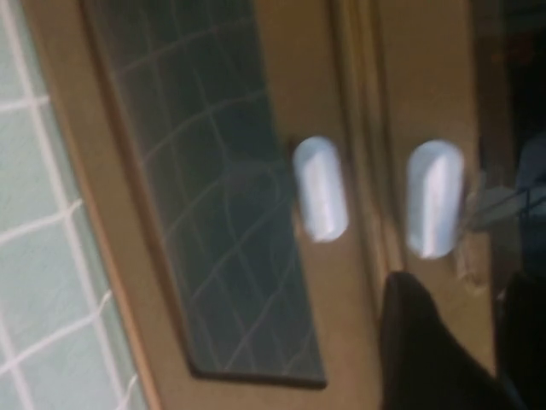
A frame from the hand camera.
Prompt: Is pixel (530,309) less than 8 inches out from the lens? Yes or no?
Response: Yes.

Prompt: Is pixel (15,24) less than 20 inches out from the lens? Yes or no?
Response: Yes.

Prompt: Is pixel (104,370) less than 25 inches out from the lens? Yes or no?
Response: Yes.

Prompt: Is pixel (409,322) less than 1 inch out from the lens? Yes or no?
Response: No.

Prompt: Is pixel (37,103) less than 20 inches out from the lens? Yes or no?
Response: Yes.

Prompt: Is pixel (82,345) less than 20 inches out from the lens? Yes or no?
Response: Yes.

